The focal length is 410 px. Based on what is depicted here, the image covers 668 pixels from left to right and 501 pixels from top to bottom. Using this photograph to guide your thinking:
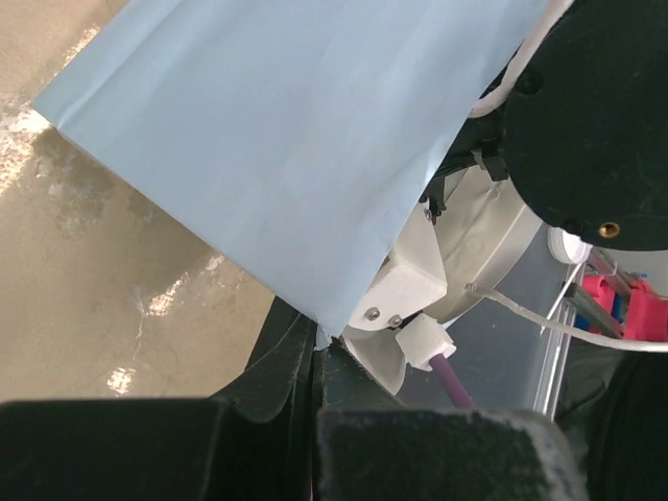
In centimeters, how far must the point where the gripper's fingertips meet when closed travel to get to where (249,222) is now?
4.6

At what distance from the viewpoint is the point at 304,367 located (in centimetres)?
9.2

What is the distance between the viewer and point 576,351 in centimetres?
87.8

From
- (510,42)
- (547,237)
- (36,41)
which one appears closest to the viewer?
(510,42)

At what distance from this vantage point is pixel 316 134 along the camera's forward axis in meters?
0.16

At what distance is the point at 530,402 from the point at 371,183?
69.5 centimetres

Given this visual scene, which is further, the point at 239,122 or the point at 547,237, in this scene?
the point at 547,237

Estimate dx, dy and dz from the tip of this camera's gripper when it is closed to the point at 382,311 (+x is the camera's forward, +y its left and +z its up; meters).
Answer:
(0.013, -0.025, 0.002)

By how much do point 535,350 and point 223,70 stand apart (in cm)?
71.4

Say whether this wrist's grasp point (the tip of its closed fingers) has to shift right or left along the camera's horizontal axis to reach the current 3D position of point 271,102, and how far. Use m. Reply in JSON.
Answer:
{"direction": "left", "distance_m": 0.020}

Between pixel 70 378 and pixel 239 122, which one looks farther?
pixel 70 378

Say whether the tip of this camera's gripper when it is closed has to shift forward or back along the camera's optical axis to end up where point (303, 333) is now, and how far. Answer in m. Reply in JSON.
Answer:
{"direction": "back", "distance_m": 0.032}

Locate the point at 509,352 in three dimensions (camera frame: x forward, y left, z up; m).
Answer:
(0.663, -0.277, -0.161)

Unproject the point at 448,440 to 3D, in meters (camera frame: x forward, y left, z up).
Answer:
(0.031, -0.008, -0.014)

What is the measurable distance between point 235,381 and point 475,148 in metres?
0.13

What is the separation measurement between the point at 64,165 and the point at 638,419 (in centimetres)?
102.1

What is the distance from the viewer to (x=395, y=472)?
1.17 inches

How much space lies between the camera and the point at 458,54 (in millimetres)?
154

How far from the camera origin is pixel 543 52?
0.409ft

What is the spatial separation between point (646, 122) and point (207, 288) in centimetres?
34.0

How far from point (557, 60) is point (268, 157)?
0.342 feet

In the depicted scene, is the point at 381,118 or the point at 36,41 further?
the point at 36,41

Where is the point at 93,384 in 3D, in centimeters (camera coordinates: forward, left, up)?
(31.8, 19.6, -10.3)

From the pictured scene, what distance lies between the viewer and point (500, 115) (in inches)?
6.07

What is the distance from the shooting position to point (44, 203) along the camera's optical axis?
0.984 feet

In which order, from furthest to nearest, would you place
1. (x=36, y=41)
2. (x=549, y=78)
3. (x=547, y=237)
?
1. (x=547, y=237)
2. (x=36, y=41)
3. (x=549, y=78)

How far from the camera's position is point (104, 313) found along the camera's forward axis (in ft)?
1.06
